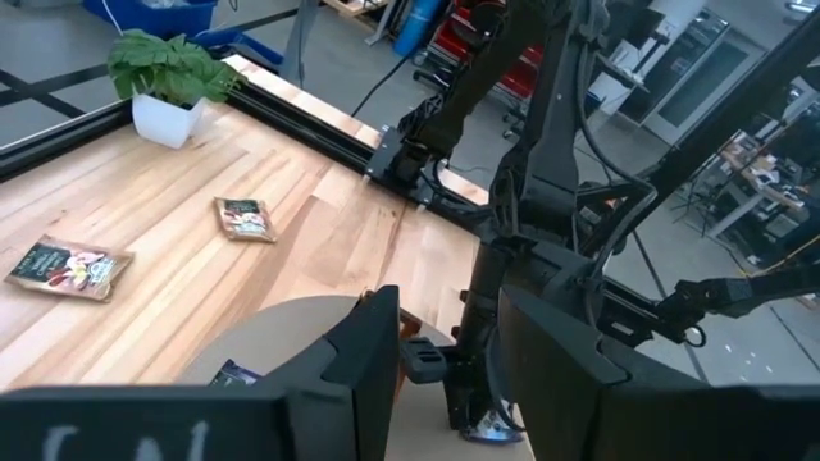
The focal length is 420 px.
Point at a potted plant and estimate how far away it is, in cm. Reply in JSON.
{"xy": [167, 72], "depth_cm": 47.7}
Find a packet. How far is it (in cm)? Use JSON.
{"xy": [64, 268], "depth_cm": 36.9}
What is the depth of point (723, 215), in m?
4.591
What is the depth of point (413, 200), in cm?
72.6
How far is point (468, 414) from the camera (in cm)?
43.5
